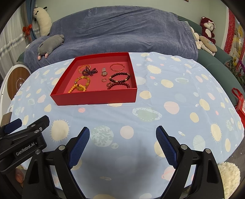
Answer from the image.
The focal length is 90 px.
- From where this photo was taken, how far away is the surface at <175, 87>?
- 29.3 centimetres
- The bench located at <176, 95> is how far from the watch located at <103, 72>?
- 26.1 centimetres
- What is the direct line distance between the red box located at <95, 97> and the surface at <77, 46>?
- 89.7 centimetres
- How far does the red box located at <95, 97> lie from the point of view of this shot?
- 22.7 centimetres
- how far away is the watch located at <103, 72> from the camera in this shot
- 32.8 centimetres
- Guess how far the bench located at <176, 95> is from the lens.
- 26.8 centimetres
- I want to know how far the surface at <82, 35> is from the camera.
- 96.0 centimetres
